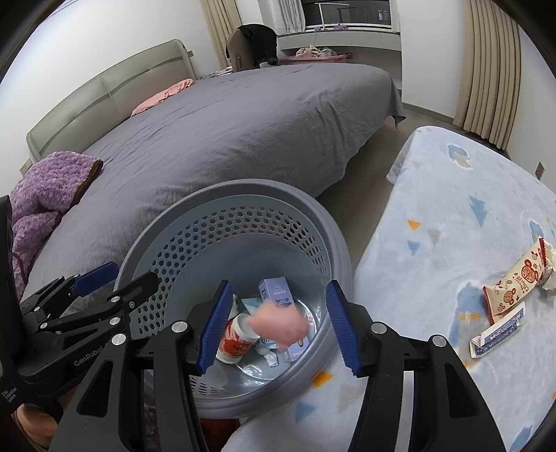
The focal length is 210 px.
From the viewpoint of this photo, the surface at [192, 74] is 1693 mm away.
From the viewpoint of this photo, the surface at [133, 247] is 233 mm away.
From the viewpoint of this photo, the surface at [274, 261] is 356 mm away.
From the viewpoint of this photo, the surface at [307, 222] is 228 mm away.
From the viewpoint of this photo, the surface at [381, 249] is 189 mm away.
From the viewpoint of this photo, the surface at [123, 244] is 273 mm away.
